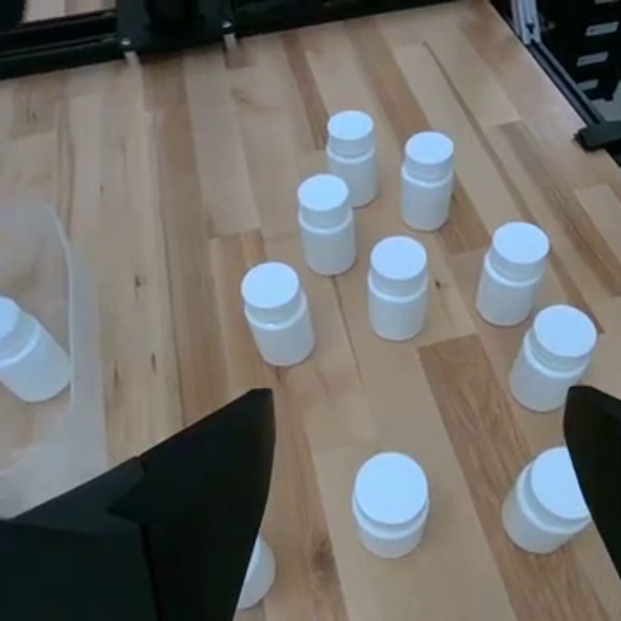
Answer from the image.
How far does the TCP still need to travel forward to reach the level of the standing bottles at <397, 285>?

Approx. 238 millimeters

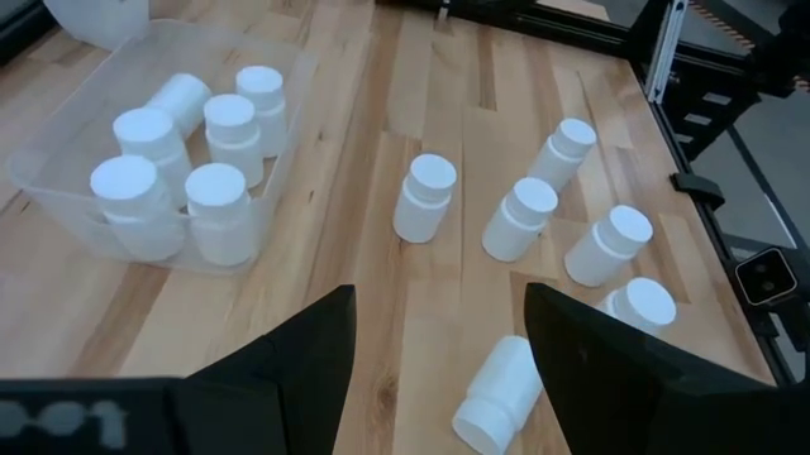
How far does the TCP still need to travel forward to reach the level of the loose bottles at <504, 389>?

Approx. 107 millimeters

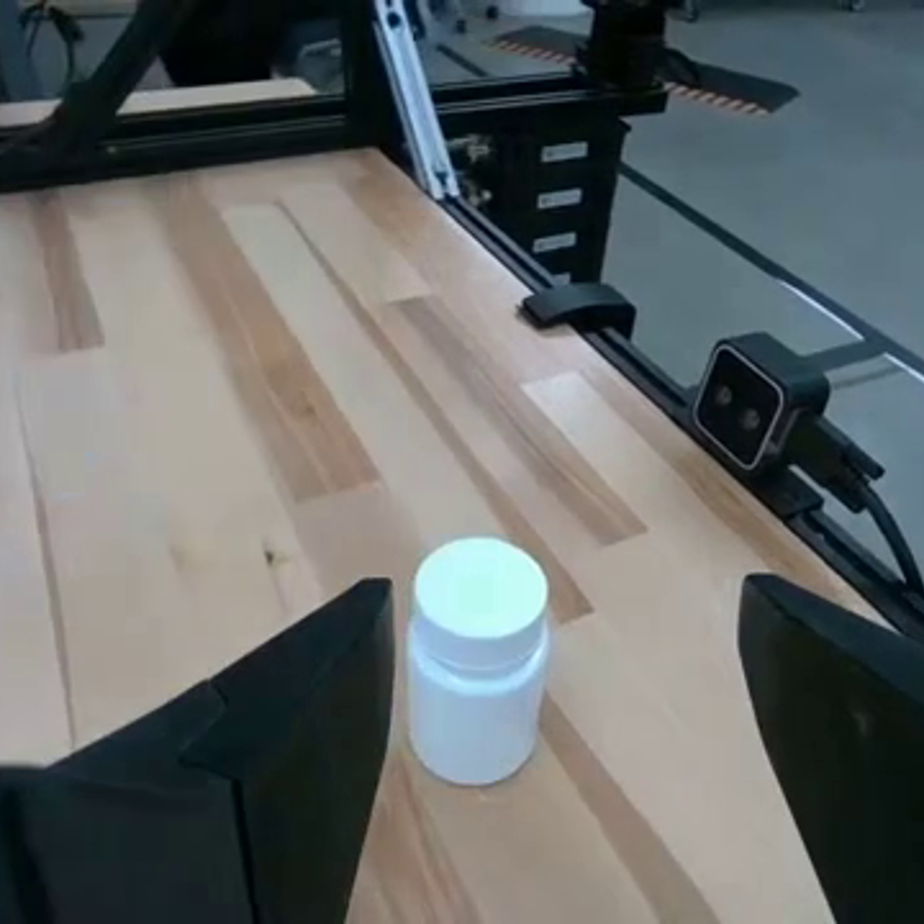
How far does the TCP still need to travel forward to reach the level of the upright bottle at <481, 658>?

Approx. 89 millimeters

